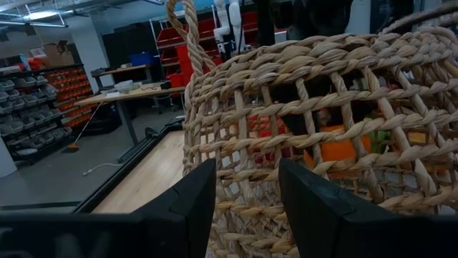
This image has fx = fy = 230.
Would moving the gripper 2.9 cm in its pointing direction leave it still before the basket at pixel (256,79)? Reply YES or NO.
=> YES
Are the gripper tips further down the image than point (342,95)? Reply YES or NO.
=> YES
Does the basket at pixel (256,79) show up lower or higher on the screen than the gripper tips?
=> higher
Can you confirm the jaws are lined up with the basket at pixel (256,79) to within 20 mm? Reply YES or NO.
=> NO
